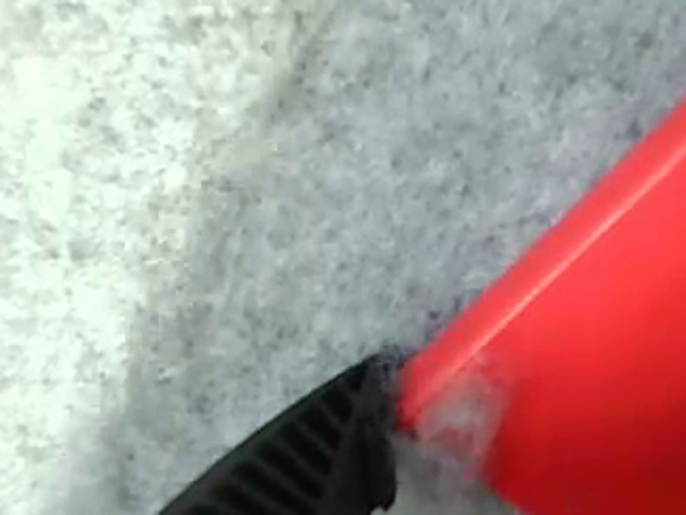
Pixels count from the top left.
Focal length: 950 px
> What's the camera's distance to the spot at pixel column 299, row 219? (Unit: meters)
0.114 meters
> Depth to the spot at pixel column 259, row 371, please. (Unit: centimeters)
12.5 centimeters
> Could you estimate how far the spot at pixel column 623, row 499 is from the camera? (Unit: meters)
0.115 meters
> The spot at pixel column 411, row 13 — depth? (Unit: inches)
4.0 inches
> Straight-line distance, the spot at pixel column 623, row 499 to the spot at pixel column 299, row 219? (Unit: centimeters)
5.2 centimeters
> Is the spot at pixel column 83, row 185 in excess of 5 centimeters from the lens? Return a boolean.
true
